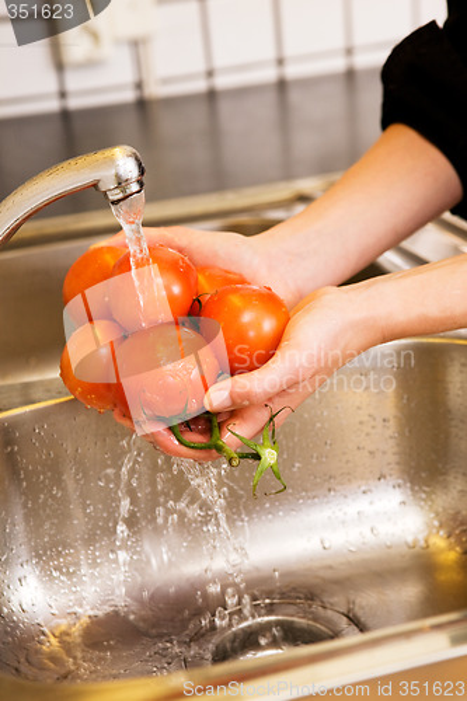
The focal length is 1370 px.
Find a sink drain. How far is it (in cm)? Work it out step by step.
Location: (268, 630)
Endpoints: (192, 644), (349, 616)
Span in pixels = √((349 − 192)² + (644 − 616)²) = 159 px
Real span ≈ 11.3 cm
Distance = focal length × real span ÷ span in pixels = 1370 × 11.3 ÷ 159 = 97.4 cm
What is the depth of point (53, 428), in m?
0.994
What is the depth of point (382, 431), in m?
1.046
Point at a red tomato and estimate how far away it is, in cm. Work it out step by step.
Location: (164, 373)
Endpoints: (125, 414), (201, 337)
Span in pixels = √((201 − 125)² + (414 − 337)²) = 108 px
Real span ≈ 6.7 cm
Distance = focal length × real span ÷ span in pixels = 1370 × 6.7 ÷ 108 = 85.0 cm
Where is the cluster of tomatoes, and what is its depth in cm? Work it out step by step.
Location: (161, 330)
Endpoints: (69, 335), (285, 324)
Span in pixels = √((285 − 69)² + (335 − 324)²) = 216 px
Real span ≈ 13.8 cm
Distance = focal length × real span ÷ span in pixels = 1370 × 13.8 ÷ 216 = 87.5 cm
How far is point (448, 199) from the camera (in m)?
1.084
